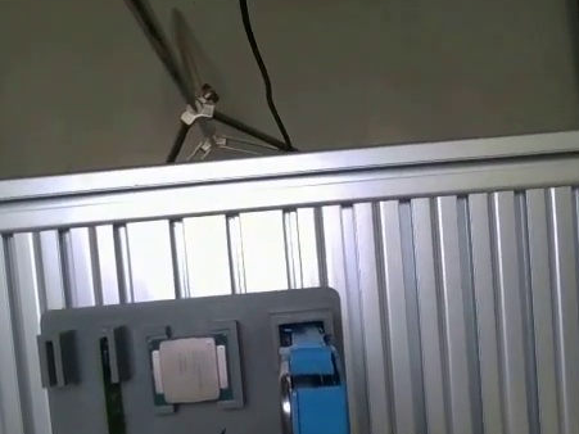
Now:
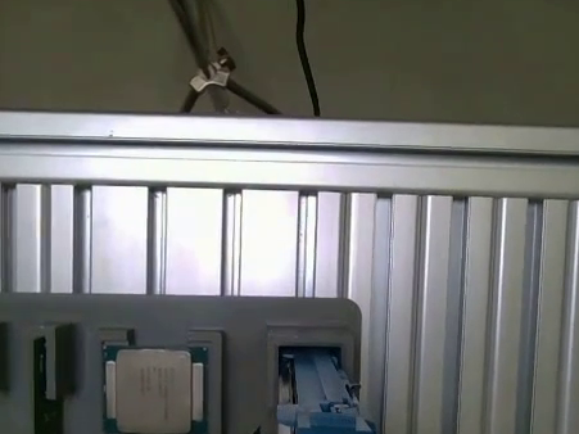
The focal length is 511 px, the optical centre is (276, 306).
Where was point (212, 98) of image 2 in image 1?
[201, 128]
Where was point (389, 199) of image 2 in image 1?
[352, 208]
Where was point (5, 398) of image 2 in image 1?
[78, 387]
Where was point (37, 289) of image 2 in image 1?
[93, 303]
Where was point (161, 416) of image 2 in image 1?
[196, 388]
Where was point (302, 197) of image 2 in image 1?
[285, 213]
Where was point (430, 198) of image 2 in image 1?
[383, 203]
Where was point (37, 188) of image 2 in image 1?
[85, 229]
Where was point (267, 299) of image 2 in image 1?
[267, 293]
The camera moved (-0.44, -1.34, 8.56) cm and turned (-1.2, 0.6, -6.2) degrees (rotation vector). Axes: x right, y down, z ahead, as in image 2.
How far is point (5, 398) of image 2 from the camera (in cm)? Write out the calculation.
Same point in image 1: (78, 387)
Lens distortion: small
With the camera's turn undone = (78, 387) rotated by (1.2, -0.6, 6.2) degrees = (65, 354)
Parallax in x = 65 - 5 = 60 px
Pixels from centre = 65 - 276 = -211 px
Depth = (focal length × move right - pixels from centre × move ahead) / parallax = (511 × (-0.44) - (-211) × 8.56) / 60 = (-224.84 - (-1806.16)) / 60 = 1581.32 / 60 = 26.4 cm
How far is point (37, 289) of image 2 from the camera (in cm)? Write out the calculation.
Same point in image 1: (93, 303)
Lens distortion: small
With the camera's turn undone = (93, 303) rotated by (1.2, -0.6, 6.2) degrees = (89, 272)
Parallax in x = 89 - 37 = 52 px
Pixels from centre = 89 - 276 = -187 px
Depth = (focal length × move right - pixels from centre × move ahead) / parallax = (511 × (-0.44) - (-187) × 8.56) / 52 = (-224.84 - (-1600.72)) / 52 = 1375.88 / 52 = 26.5 cm
